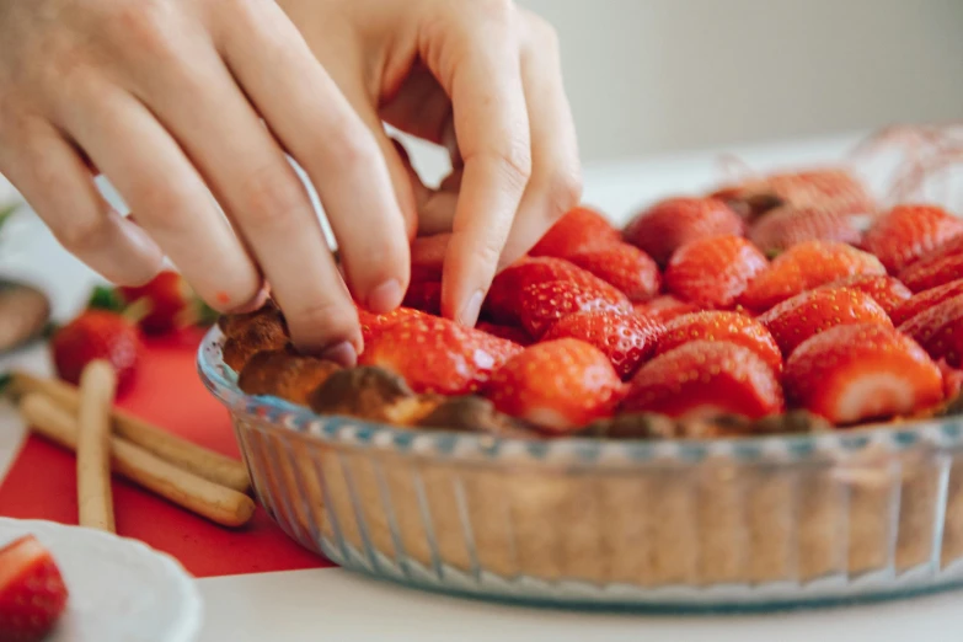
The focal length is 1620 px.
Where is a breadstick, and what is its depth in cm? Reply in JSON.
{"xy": [146, 435], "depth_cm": 50.1}
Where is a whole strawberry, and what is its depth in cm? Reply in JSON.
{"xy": [557, 385], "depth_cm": 38.8}
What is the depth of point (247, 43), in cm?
38.3
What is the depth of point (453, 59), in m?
0.476
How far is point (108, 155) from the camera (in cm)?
37.4
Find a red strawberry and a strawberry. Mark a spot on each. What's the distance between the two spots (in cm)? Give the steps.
Red strawberry: pixel (438, 354), depth ≈ 40.9 cm
Strawberry: pixel (706, 383), depth ≈ 38.1 cm
Difference across the image ≈ 6.4 cm
Depth difference = 40.9 - 38.1 = 2.8 cm
Straight-line distance = sqrt(difference across the image^2 + depth difference^2) = sqrt(6.4^2 + 2.8^2) = 7.0 cm
